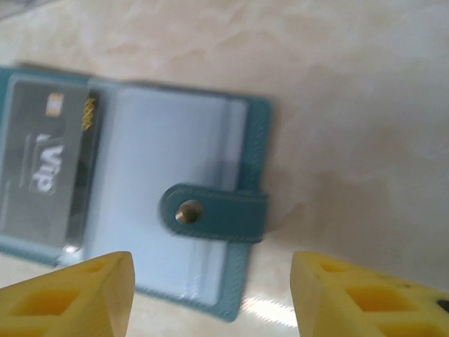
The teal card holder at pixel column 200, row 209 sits 40 millimeters from the gripper's fingertips.
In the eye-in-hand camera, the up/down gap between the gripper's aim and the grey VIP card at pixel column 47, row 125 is 6 millimeters up.
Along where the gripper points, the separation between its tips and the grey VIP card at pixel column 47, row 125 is 92 millimeters.
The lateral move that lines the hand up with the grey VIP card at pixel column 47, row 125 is 88 millimeters left.
